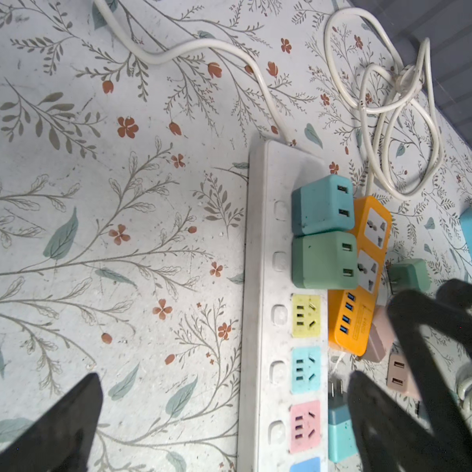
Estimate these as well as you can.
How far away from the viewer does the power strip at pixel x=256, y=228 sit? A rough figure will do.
9 inches
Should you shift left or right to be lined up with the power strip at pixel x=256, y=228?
Right
